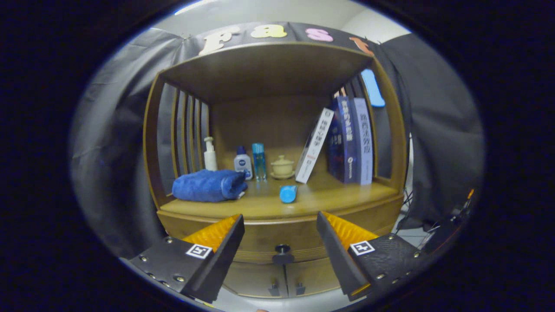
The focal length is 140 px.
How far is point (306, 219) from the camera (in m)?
0.210
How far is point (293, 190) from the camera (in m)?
0.273
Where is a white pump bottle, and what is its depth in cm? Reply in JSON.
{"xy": [210, 154], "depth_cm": 45.6}
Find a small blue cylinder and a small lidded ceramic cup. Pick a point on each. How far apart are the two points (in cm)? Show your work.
Small blue cylinder: at (287, 193), depth ≈ 26.7 cm
Small lidded ceramic cup: at (282, 167), depth ≈ 46.6 cm
Gap across the image ≈ 4.8 cm
Depth gap = 46.6 − 26.7 = 19.9 cm
Straight-line distance = √(gap across the image² + depth gap²) = √(4.8² + 19.9²) = 20.5 cm
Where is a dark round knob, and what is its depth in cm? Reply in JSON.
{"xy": [282, 249], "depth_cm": 20.1}
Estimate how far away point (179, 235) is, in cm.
21.0
